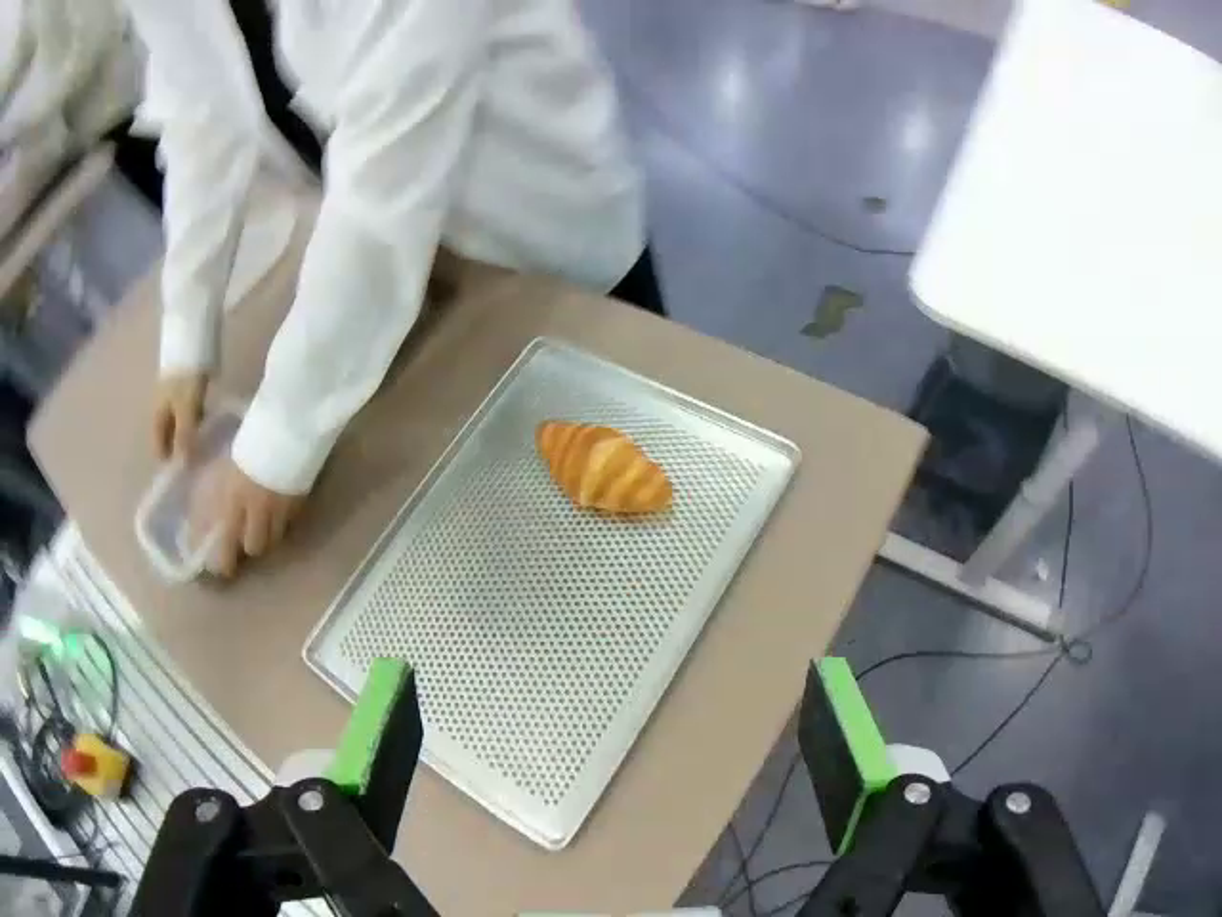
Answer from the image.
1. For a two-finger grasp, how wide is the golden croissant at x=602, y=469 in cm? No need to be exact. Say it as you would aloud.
Seven centimetres
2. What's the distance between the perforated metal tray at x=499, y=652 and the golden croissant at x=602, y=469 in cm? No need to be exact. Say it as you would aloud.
Eighteen centimetres
